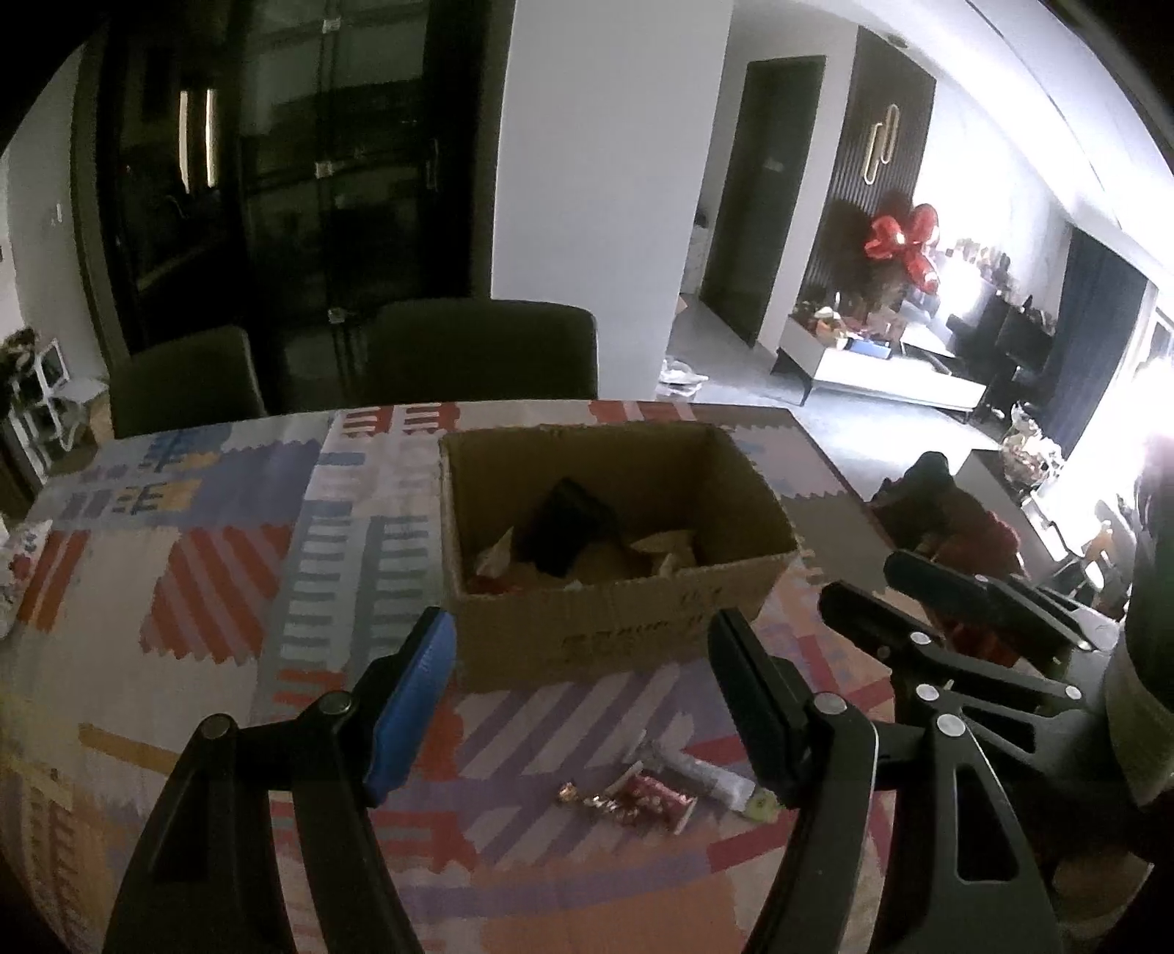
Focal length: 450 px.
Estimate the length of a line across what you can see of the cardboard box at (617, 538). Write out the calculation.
Real span ≈ 19.7 cm
Edges: (606, 426), (631, 668)
Apparent span = √((631 - 606)² + (668 - 426)²) = 243 px
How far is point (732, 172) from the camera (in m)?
2.611
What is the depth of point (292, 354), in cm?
130.0
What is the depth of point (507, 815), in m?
0.270
